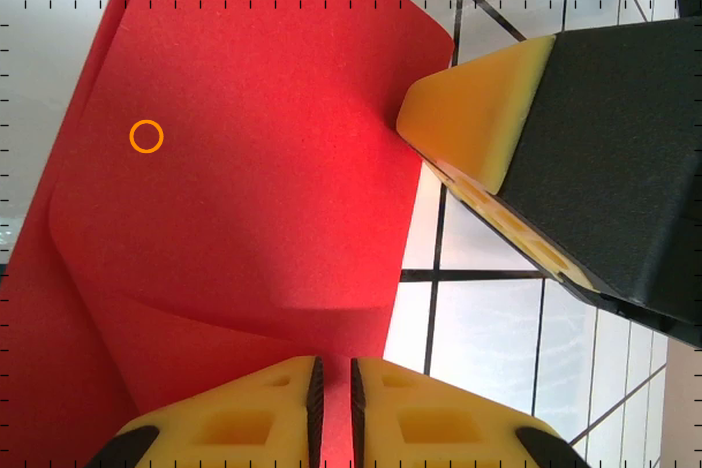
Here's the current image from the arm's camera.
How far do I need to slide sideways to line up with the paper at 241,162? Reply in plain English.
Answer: The TCP must translate sideways to align with the paper at 241,162, by 0.8 inches to the left.
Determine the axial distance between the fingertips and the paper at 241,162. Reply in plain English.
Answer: Ignoring sideways offset, the paper at 241,162 is ahead of the fingertips along the gripper's axis by 0.8 inches.
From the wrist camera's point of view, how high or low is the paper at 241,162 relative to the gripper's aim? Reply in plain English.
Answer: The TCP, moving up or down in the tool frame to center on the paper at 241,162, needs to go 1.5 inches up.
